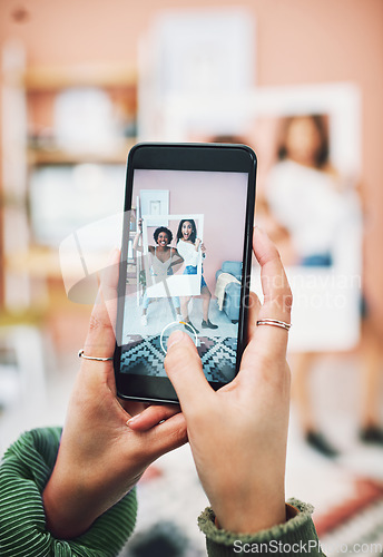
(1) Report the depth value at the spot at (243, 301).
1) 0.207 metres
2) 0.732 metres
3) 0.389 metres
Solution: 3
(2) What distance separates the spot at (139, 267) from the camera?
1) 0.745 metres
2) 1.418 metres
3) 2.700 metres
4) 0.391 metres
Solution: 4
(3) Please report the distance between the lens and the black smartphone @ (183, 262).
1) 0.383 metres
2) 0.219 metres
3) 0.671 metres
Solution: 1
